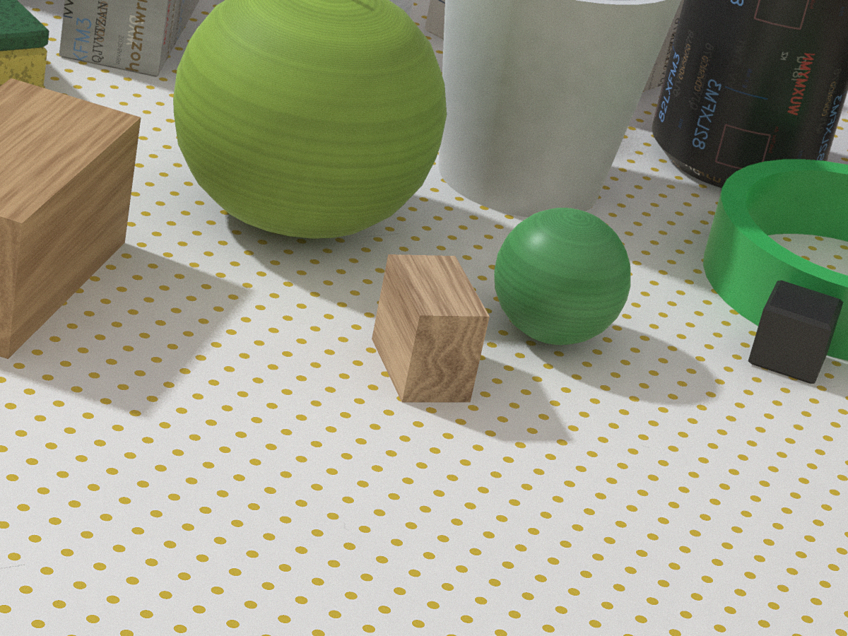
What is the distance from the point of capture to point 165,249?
26.12 inches

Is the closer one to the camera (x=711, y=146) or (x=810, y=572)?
(x=810, y=572)

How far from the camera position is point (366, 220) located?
2.182 ft

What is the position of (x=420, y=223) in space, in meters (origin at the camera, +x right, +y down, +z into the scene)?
(-0.001, -0.030, 0.708)

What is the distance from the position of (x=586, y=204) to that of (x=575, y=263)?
10.6 cm

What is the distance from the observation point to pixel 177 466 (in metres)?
0.567

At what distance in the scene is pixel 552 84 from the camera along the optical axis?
2.277 ft

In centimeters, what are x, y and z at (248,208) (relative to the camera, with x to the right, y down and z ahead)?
(-5.2, -3.2, 65.8)

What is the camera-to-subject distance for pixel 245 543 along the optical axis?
1.785 feet

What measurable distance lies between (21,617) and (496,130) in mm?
266

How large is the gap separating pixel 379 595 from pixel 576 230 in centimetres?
14.6

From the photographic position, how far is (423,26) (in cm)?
85.0

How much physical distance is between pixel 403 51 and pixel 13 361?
5.83 inches

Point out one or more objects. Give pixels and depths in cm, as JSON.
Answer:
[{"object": "ball", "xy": [562, 276], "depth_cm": 63.1}]

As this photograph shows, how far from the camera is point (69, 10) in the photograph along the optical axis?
0.758 metres

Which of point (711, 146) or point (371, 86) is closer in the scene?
point (371, 86)

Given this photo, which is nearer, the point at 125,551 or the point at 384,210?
the point at 125,551

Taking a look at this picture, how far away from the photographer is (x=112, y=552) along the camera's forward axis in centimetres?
53.1
